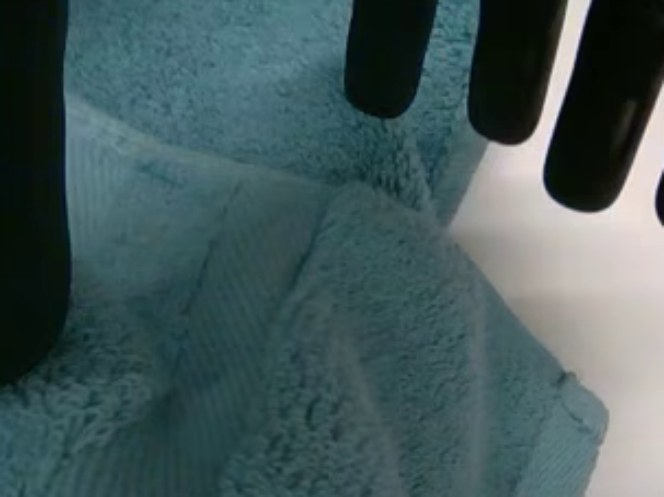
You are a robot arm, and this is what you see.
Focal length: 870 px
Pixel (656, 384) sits 21 centimeters from the camera.
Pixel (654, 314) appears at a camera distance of 23 centimeters.
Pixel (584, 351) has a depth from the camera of 21 centimeters.
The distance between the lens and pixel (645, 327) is 22 centimeters.
